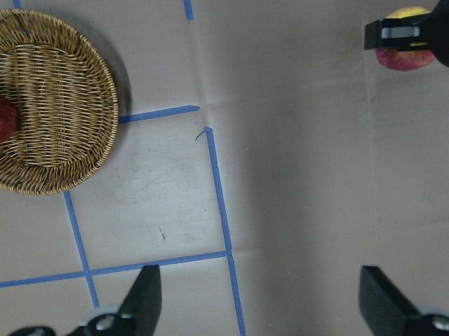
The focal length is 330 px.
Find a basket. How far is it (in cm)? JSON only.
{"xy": [57, 80], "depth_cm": 46.6}
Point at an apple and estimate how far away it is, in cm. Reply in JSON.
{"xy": [8, 112], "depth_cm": 44.5}
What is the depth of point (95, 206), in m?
0.515
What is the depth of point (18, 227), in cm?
52.2
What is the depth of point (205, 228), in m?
0.522
